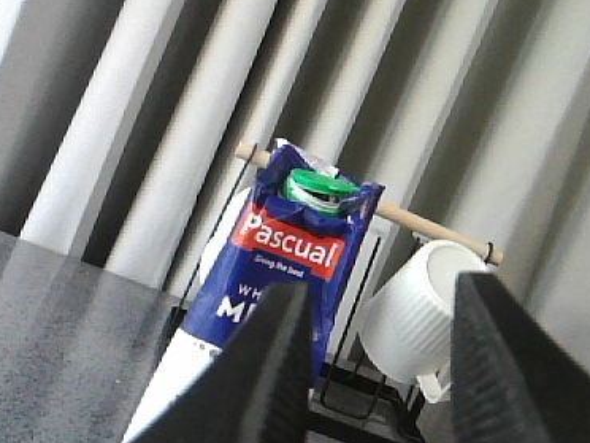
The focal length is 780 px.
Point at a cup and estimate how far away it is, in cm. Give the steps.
Location: (406, 319)
Edges: (398, 379), (438, 240)
Size in pixels = √((438 − 398)² + (379 − 240)²) = 145 px
True size ≈ 11.9 cm
Distance = focal length × true size ÷ size in pixels = 780 × 11.9 ÷ 145 = 64.0 cm
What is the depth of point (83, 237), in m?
0.764
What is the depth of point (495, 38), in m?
0.833
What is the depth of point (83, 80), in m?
0.782
